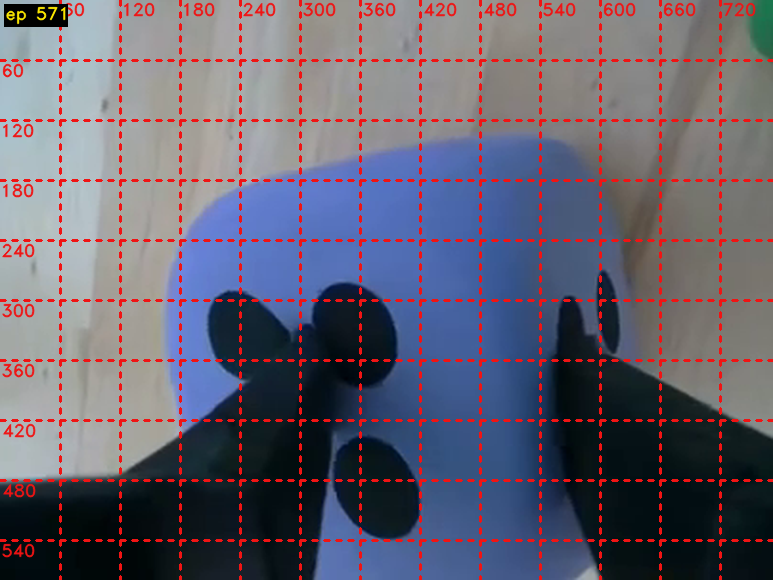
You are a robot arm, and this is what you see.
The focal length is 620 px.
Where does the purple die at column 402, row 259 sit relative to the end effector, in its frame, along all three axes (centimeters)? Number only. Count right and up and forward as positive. (-0.8, 2.2, -1.1)
